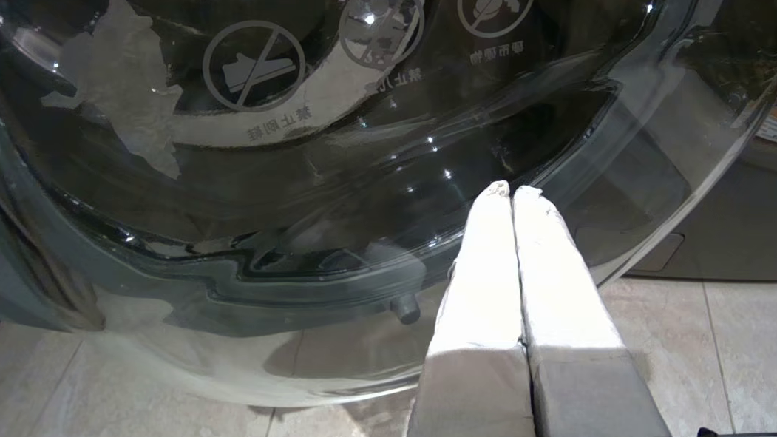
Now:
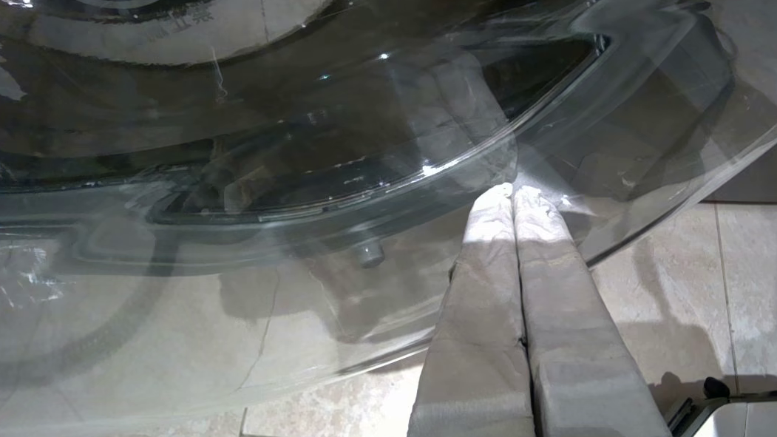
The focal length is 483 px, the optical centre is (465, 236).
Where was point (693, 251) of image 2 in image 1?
[685, 325]
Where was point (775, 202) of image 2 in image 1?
[758, 280]
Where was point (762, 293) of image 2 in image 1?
[755, 365]
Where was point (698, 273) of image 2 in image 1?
[692, 346]
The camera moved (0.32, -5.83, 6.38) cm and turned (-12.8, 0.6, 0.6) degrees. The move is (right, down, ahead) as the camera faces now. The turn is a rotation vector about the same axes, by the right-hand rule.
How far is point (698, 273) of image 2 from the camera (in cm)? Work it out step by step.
In image 1: (692, 346)
Lens distortion: small
Corrected for the turn = (692, 346) rotated by (12.8, -0.6, -0.6) degrees = (681, 234)
Disparity in y = 234 - 273 = -39 px
Pixels from centre = 234 - 236 = -2 px
Depth = (focal length * move down - pixels from centre * move ahead) / disparity = (483 * (-5.83) - (-2) * 6.38) / (-39) = (-2815.89 - (-12.76)) / (-39) = -2803.13 / (-39) = 71.9 cm
